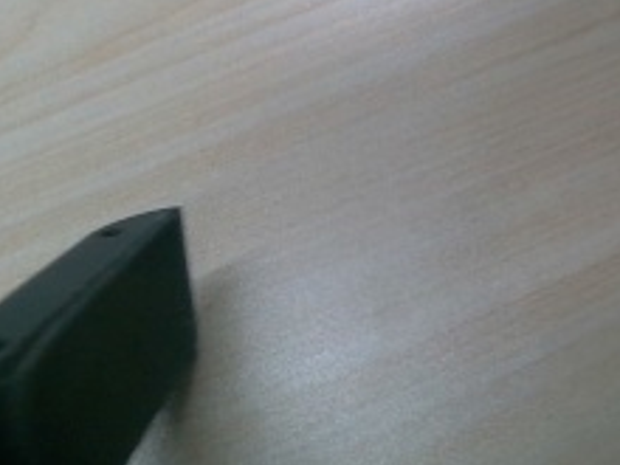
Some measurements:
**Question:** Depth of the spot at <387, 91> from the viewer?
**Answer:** 12.4cm

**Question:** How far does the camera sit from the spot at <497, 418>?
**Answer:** 9.8cm

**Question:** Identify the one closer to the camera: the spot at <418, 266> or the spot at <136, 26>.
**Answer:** The spot at <418, 266>

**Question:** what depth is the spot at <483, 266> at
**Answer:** 10.8cm

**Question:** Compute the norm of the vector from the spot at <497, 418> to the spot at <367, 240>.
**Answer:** 3.8cm

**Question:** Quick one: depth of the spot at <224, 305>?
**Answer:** 11.3cm

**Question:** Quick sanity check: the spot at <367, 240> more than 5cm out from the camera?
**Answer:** Yes

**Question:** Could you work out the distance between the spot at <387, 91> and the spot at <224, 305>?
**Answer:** 5.3cm

